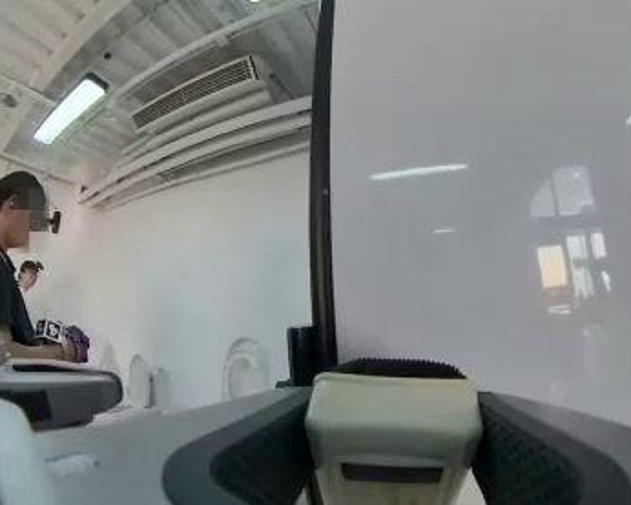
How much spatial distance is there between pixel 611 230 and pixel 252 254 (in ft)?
7.525

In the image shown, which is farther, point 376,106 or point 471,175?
point 376,106

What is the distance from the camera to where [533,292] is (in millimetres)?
163

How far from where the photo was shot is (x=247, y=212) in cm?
243.4

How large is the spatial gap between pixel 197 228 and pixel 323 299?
8.777 feet

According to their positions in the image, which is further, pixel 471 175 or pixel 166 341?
pixel 166 341

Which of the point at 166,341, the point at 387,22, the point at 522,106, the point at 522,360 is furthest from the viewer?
the point at 166,341

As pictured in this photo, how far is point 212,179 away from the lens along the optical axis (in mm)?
2728

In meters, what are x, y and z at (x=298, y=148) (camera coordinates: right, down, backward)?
(-0.169, -0.877, -2.315)

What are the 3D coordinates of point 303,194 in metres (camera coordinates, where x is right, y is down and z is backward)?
(-0.103, -0.469, -2.244)

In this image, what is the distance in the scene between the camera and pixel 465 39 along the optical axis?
215mm

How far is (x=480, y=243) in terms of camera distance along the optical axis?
0.611 ft

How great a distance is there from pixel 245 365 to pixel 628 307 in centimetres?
201.9

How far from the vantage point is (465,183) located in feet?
0.648

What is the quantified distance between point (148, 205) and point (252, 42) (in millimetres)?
2244

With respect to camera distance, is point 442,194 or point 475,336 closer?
point 475,336

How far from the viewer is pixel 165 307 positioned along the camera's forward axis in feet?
8.541

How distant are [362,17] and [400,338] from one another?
14.13 inches

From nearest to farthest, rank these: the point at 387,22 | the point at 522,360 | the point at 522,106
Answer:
the point at 522,360 < the point at 522,106 < the point at 387,22

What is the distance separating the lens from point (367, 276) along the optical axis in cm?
22.1

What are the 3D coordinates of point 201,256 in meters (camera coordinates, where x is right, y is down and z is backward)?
(-1.036, 0.031, -2.542)

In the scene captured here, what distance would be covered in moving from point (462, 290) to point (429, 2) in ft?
1.092

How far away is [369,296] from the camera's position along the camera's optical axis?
0.716ft
